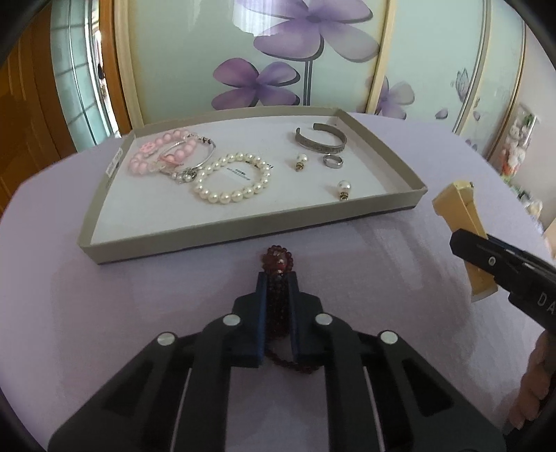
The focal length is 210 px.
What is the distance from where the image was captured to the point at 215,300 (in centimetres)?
12.0

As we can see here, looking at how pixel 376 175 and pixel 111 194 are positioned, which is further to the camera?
pixel 376 175

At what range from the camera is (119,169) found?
0.180 m

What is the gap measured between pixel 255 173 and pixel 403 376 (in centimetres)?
19.2

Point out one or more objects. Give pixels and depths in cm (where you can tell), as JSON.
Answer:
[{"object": "pearl bracelet", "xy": [232, 177]}, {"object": "dark red bead bracelet", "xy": [277, 260]}, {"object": "ring", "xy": [334, 160]}, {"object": "shallow grey tray", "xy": [216, 233], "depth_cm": 13.2}, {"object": "silver cuff", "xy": [322, 141], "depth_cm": 24.8}, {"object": "pink bead bracelet", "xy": [152, 156]}]

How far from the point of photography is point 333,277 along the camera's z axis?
5.31 inches

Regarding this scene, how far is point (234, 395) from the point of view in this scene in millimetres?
85

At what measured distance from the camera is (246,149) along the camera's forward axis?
0.735 feet

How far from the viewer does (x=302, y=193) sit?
0.184 m

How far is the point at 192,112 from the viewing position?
56.0 centimetres

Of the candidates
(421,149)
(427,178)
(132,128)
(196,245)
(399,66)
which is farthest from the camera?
(399,66)

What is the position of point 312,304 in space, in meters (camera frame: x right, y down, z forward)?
(0.016, 0.035, 0.091)

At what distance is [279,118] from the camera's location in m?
0.267

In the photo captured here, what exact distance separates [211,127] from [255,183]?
0.132 meters

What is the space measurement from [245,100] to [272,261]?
0.621m

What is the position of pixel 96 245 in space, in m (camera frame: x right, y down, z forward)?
(-0.123, 0.013, 0.106)

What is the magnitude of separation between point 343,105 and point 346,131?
1.733 feet

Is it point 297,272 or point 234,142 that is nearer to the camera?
point 297,272
